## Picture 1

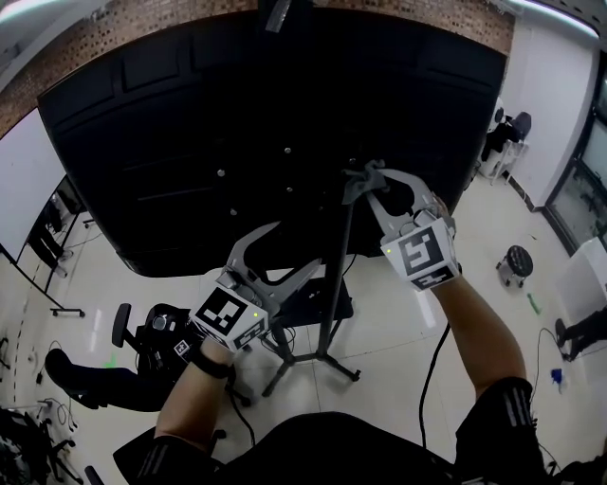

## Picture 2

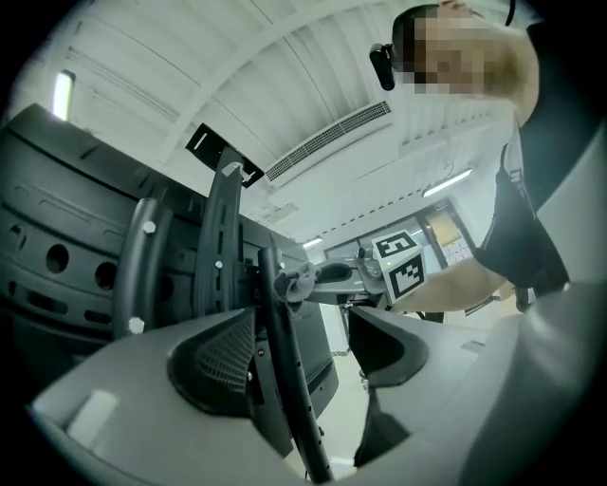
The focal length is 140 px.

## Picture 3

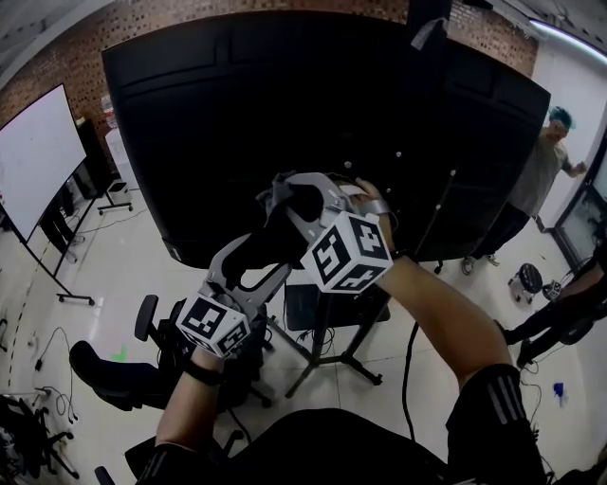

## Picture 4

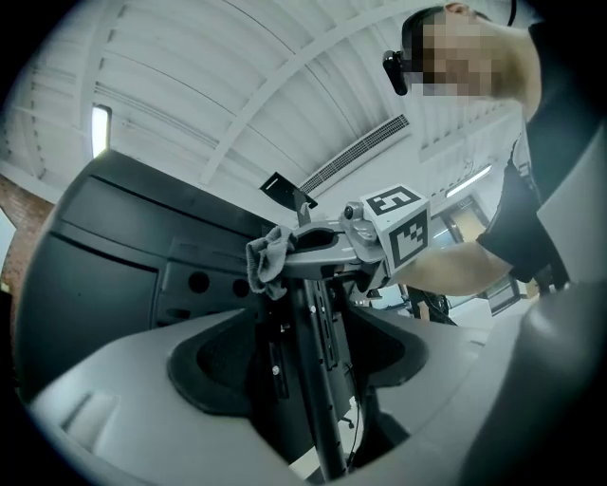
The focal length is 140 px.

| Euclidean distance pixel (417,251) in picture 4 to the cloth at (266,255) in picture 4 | 0.6 feet |
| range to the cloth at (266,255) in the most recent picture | 0.5 feet |
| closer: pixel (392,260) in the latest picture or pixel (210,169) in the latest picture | Pixel (392,260) in the latest picture |
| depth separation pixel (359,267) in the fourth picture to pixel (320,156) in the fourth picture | 4.6 feet |
